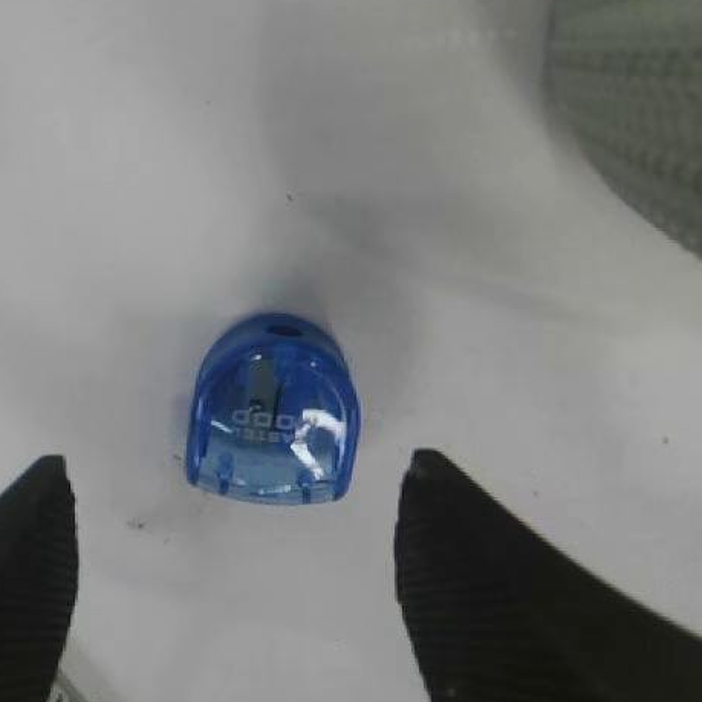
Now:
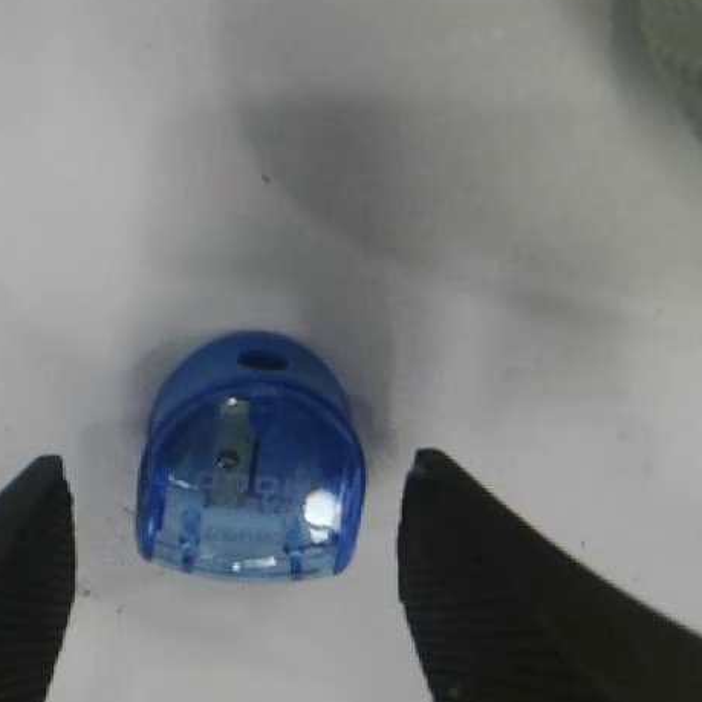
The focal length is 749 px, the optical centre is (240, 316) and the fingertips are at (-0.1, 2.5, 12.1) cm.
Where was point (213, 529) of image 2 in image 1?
[244, 459]
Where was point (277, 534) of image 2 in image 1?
[292, 463]
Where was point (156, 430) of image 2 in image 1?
[203, 380]
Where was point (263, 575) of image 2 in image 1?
[281, 498]
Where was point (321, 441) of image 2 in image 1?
[327, 389]
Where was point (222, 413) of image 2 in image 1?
[252, 366]
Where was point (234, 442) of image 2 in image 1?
[261, 389]
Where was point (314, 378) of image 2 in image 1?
[321, 343]
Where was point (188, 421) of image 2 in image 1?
[227, 372]
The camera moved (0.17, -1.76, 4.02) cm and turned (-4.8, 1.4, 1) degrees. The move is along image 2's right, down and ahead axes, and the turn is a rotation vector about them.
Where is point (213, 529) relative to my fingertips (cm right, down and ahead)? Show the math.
In image 1: (244, 459)
Lens distortion: small
With the camera's turn undone = (244, 459) rotated by (4.8, -1.4, -1) degrees = (228, 395)
Disparity in y = 395 - 529 = -134 px
Pixels from centre = 395 - 316 = 79 px
Depth = (focal length · move down - pixels from centre · move ahead) / disparity = (749 · (-1.76) - 79 · 4.02) / (-134) = (-1318.24 - 317.58) / (-134) = -1635.82 / (-134) = 12.2 cm
Right of the camera = (x - centre x) · depth / focal length = (213 - 240) · 12.2 / 749 = -0.4 cm
Down from the camera = (y - centre y) · depth / focal length = (529 - 316) · 12.2 / 749 = 3.5 cm
Offset = (right, down, depth) - fingertips = (-0.4, 3.5, 12.2) - (-0.1, 2.5, 12.1) = (-0.3, 1.0, 0.1) cm
Between the fingers? yes
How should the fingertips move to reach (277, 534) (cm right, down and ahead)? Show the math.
In image 1: (292, 463)
Lens distortion: small
With the camera's turn undone = (292, 463) rotated by (4.8, -1.4, -1) degrees = (275, 398)
Disparity in y = 398 - 534 = -136 px
Pixels from centre = 398 - 316 = 82 px
Depth = (focal length · move down - pixels from centre · move ahead) / disparity = (749 · (-1.76) - 82 · 4.02) / (-136) = (-1318.24 - 329.64) / (-136) = -1647.88 / (-136) = 12.1 cm
Right of the camera = (x - centre x) · depth / focal length = (277 - 240) · 12.1 / 749 = 0.6 cm
Down from the camera = (y - centre y) · depth / focal length = (534 - 316) · 12.1 / 749 = 3.5 cm
Offset = (right, down, depth) - fingertips = (0.6, 3.5, 12.1) - (-0.1, 2.5, 12.1) = (0.7, 1.0, 0.0) cm
Between the fingers? yes
